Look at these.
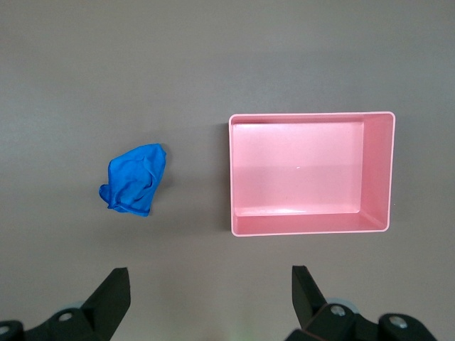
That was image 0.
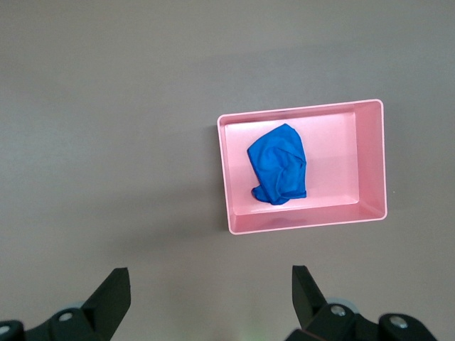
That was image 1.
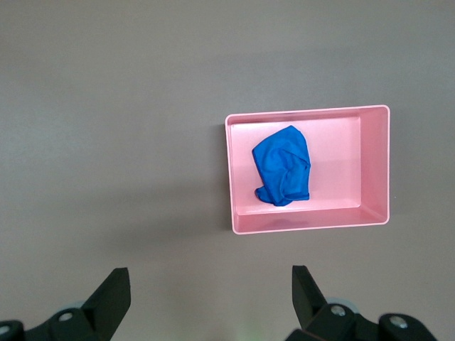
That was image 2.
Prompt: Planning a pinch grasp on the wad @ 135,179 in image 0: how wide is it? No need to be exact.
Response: 11 cm

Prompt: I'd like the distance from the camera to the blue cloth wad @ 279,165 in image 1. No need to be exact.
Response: 62 cm

